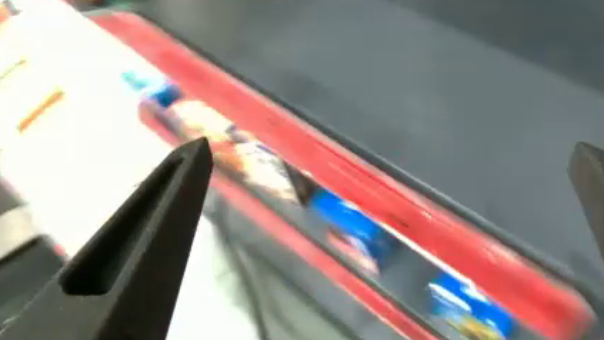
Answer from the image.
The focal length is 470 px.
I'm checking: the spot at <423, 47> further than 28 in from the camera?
no
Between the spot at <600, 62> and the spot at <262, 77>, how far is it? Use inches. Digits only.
10.2
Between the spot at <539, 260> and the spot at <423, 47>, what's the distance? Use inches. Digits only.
7.3
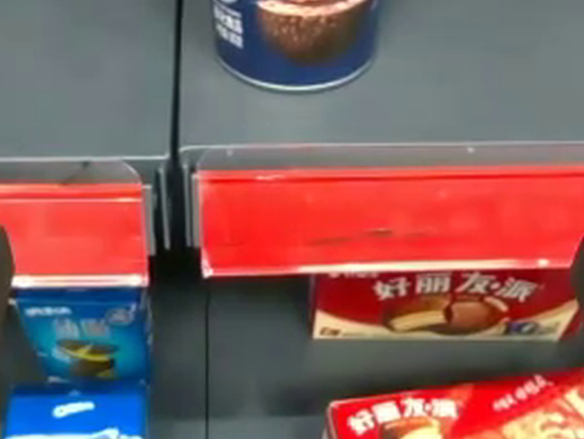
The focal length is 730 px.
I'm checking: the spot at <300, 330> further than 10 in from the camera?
yes
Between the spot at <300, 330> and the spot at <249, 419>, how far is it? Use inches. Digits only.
3.8
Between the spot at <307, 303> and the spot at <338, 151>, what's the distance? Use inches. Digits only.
15.8
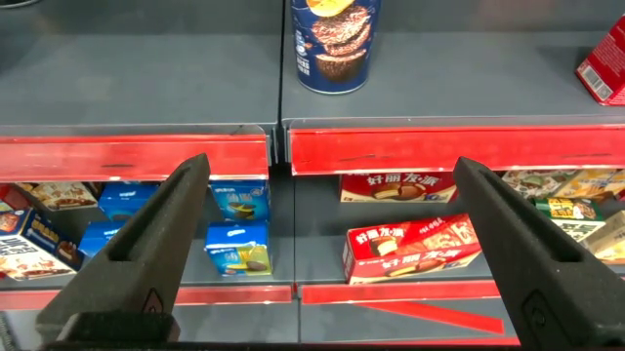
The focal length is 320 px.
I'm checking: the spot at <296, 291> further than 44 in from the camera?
no
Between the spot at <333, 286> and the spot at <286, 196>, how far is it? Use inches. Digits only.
7.7
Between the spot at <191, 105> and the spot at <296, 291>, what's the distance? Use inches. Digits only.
15.4
